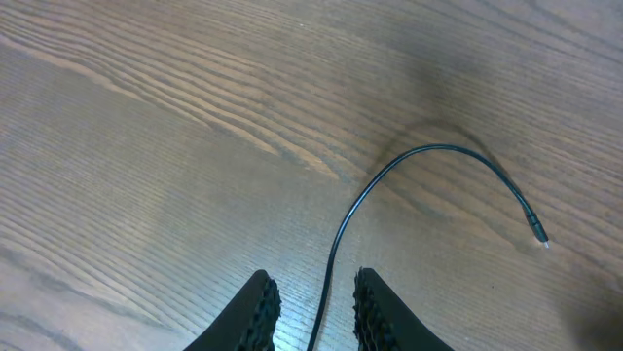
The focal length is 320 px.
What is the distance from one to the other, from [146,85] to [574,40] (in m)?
0.422

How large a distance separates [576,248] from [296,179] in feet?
0.801

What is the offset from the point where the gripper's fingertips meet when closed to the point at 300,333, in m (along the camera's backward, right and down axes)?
(-0.173, -0.011, 0.101)

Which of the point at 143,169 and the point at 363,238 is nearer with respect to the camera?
the point at 363,238

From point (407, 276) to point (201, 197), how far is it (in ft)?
0.652

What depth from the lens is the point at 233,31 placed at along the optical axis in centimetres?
32.9

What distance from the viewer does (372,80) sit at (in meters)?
0.305

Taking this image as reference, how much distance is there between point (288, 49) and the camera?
31.9 centimetres

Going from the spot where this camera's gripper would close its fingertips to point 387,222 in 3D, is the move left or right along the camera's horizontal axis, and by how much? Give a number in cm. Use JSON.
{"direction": "right", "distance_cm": 6.6}

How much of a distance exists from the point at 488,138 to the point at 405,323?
268 mm

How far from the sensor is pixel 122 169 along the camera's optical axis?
0.311 m

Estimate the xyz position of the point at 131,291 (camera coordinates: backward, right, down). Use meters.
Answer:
(-0.288, -0.168, 0.106)

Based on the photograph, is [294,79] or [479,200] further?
[294,79]

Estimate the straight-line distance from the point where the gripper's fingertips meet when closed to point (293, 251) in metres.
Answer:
0.190

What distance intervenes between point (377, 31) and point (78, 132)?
0.323 meters

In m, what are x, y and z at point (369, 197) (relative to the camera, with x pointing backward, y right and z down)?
(-0.284, 0.050, 0.019)

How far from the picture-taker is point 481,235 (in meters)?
0.269

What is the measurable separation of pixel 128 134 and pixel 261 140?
139 mm

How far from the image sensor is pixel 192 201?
29.9 centimetres

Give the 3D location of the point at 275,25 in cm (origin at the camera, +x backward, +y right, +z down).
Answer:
(-32.6, -3.9, -15.5)

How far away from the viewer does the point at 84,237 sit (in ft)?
0.992

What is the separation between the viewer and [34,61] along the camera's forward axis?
345 millimetres

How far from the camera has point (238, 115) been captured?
12.22 inches

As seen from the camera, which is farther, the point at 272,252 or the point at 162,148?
the point at 162,148

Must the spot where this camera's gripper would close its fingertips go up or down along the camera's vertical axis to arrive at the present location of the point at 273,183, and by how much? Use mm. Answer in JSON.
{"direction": "up", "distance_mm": 26}
